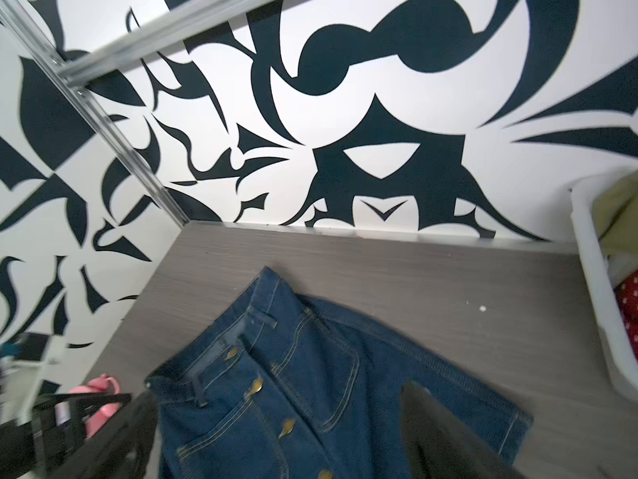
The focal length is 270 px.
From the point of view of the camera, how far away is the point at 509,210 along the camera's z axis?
0.48m

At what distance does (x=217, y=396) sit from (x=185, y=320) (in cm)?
18.6

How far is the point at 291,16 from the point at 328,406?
1.620ft

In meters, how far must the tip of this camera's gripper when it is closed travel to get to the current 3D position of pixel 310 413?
0.35

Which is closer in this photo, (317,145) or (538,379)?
(538,379)

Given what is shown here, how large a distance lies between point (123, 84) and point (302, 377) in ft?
2.00

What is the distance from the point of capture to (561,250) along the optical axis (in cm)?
46.2

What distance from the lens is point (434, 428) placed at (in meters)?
0.08

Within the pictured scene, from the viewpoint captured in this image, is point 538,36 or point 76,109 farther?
point 76,109

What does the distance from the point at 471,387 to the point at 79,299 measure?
30.45 inches

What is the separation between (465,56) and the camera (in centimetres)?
34.2

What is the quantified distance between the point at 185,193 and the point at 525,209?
0.73 meters

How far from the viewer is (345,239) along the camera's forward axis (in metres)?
0.57

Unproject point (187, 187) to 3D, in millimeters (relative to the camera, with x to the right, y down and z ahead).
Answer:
(-354, -130, 676)

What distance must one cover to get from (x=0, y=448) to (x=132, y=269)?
1.613ft

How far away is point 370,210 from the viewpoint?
0.56 m

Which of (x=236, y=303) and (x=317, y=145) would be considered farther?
(x=236, y=303)

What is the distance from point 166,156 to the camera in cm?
60.7

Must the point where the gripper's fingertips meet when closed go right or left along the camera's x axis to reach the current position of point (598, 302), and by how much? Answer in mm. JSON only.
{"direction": "right", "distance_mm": 292}

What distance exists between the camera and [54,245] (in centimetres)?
50.2

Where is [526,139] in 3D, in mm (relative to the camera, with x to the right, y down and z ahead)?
(269, -123, 394)

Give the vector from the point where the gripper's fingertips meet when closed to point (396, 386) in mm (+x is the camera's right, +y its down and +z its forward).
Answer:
(118, 140, 294)

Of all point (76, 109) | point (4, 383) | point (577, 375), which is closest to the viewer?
point (4, 383)

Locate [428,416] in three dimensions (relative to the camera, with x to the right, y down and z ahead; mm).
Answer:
(30, 47, 80)

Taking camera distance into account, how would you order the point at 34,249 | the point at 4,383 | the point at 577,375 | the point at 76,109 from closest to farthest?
the point at 4,383 < the point at 577,375 < the point at 34,249 < the point at 76,109

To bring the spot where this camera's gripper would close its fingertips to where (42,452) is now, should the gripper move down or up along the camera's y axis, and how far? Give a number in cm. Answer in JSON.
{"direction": "down", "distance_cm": 15.9}

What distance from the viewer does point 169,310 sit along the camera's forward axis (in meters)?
0.57
